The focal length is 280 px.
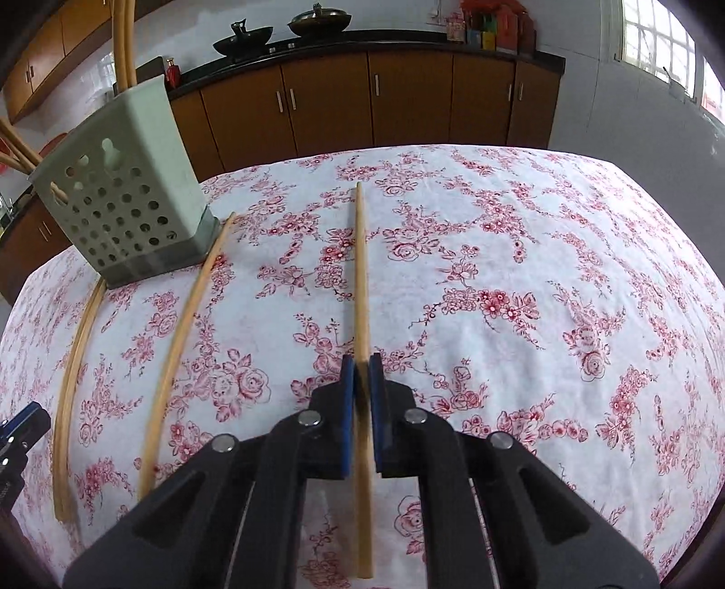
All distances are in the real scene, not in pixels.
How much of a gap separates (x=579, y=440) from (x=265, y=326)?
17.8 centimetres

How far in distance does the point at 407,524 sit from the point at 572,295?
164 millimetres

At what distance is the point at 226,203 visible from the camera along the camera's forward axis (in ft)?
0.778

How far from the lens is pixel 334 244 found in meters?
0.186

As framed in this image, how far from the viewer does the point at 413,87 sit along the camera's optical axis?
0.999m

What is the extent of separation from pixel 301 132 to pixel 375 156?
106.1 cm

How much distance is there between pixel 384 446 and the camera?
0.223 feet

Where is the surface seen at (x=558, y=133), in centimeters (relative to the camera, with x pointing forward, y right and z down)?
(115.2, 118.7, -97.7)

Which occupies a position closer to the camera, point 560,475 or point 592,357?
point 560,475

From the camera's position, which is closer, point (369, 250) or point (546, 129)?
point (369, 250)

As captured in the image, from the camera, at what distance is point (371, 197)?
8.69 inches

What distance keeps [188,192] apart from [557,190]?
34.8cm

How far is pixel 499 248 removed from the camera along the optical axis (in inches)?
6.91

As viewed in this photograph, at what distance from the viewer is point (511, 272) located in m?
0.161

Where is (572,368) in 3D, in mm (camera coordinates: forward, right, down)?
(116, 115, 40)

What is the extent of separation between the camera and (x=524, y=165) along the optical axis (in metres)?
0.267

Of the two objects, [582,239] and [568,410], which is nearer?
[568,410]

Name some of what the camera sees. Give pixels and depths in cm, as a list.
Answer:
- single chopstick (361, 272): 16.6 cm
